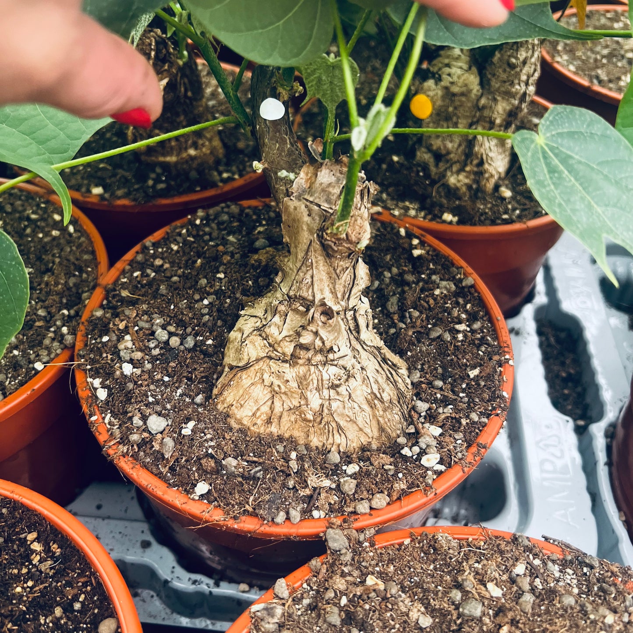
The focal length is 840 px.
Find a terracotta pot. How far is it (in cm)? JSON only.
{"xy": [252, 533], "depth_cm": 25.4}
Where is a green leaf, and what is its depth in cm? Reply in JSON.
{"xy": [327, 79], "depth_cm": 23.5}
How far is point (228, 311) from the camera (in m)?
0.310
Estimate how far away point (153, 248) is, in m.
0.325
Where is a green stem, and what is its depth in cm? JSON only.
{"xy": [434, 131], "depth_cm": 23.5}
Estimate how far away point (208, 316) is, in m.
0.308
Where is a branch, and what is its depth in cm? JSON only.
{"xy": [274, 135], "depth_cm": 26.9}
